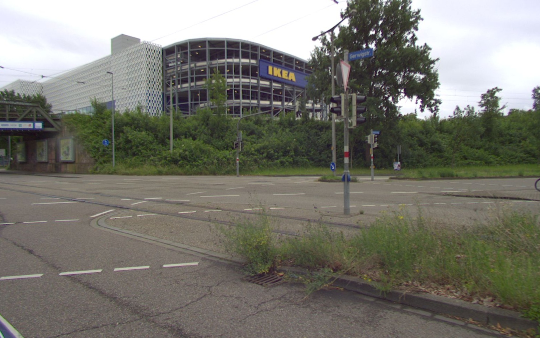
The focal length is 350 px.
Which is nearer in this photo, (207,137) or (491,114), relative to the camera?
(207,137)

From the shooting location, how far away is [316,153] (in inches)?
1628

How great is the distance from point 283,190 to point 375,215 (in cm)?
826

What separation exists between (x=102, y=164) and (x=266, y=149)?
17.4 meters

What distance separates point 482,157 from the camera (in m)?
47.2

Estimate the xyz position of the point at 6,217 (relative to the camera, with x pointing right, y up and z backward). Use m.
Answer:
(-7.22, -1.29, -9.67)

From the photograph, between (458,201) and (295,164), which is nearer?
(458,201)

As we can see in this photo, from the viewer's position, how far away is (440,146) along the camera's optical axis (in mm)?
48508

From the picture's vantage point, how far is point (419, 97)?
38891mm

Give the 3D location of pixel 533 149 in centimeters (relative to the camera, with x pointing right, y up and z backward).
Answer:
(3841, 273, -5043)

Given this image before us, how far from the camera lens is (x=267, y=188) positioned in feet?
59.4

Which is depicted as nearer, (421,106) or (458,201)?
(458,201)

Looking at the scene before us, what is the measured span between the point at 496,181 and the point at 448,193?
10.3m

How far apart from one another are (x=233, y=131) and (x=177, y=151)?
8953mm

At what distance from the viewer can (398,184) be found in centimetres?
2207

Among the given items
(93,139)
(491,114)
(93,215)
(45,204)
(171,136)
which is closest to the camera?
(93,215)

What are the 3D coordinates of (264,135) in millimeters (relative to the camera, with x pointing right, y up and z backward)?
(-605, 3885, -40756)

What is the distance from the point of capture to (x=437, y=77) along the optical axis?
3933 cm

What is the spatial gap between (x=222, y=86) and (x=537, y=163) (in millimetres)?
45729

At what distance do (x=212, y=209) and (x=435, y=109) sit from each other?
40.1 m

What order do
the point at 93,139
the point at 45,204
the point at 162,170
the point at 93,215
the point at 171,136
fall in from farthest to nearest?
the point at 93,139
the point at 171,136
the point at 162,170
the point at 45,204
the point at 93,215

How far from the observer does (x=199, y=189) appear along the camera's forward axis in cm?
1816

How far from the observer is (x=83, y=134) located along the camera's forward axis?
130 ft
